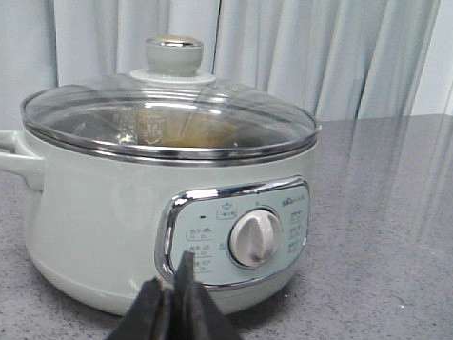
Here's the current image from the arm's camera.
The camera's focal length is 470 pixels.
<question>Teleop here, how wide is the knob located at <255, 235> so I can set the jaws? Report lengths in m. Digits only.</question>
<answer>0.04</answer>
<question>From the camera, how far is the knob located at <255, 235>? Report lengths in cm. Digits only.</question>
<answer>30</answer>
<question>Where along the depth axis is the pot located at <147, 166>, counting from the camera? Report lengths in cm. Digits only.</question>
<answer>29</answer>
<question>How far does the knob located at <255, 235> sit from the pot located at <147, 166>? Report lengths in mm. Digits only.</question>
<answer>84</answer>
